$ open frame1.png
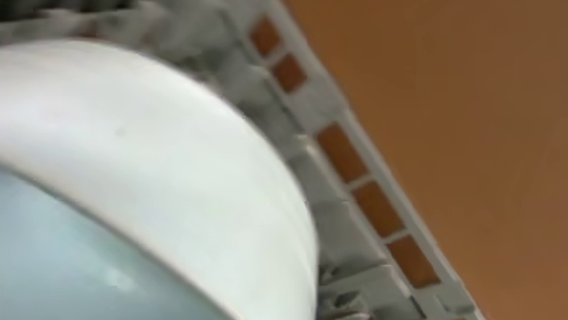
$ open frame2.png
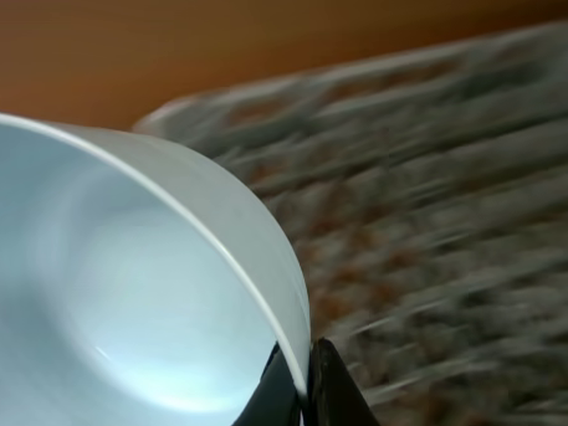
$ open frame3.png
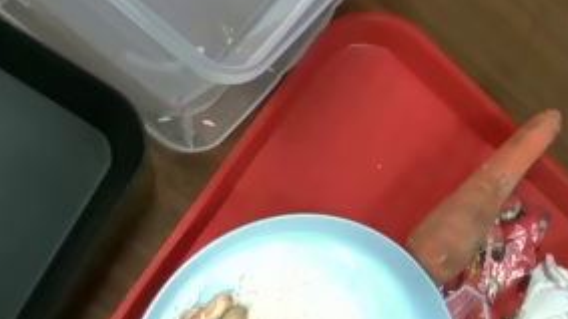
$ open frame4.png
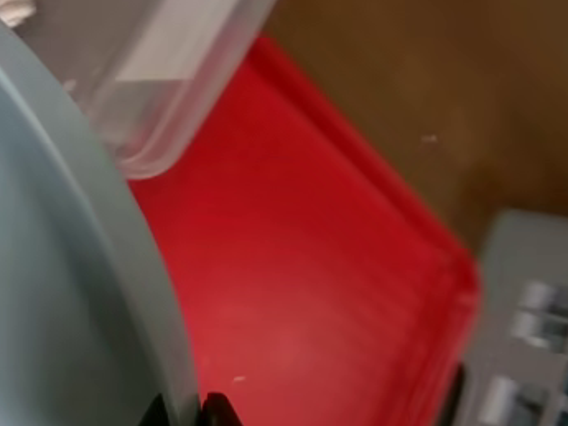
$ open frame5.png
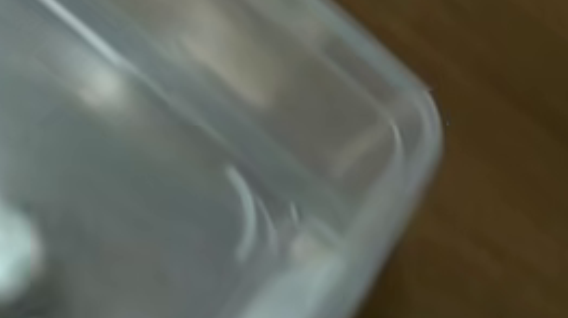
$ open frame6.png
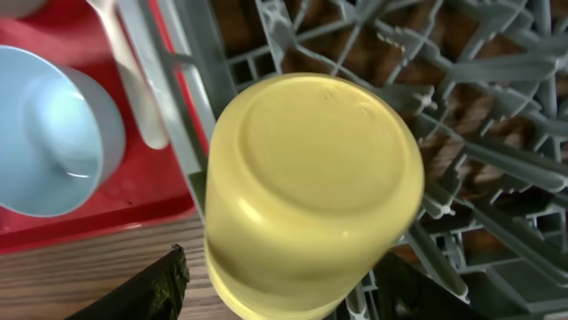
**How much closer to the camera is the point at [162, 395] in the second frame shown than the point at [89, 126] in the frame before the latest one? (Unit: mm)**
148mm

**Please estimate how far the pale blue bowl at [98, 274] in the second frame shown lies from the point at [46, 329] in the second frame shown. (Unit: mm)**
approx. 26mm

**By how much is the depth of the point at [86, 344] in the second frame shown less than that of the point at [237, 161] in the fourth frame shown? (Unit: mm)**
204mm

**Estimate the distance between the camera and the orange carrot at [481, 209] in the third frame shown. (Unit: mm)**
approx. 349mm

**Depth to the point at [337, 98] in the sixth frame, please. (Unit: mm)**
approx. 86mm

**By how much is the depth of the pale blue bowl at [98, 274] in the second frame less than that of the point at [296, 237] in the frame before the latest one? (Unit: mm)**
148mm

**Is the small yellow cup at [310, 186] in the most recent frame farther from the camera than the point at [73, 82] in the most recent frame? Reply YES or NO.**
NO

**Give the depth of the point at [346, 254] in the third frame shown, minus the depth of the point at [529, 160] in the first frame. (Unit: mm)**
-72mm

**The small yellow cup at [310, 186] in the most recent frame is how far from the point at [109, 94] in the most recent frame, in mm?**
approx. 224mm

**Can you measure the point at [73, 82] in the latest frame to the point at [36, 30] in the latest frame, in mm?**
approx. 85mm

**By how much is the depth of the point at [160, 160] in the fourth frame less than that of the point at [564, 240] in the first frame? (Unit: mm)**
240mm

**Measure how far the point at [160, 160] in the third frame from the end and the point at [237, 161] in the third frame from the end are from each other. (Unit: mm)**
approx. 154mm

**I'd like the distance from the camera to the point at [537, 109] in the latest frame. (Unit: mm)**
approx. 198mm

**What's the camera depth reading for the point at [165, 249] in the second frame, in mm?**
approx. 134mm

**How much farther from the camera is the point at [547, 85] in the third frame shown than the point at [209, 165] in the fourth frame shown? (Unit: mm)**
91mm

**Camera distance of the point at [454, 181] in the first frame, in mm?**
approx. 453mm

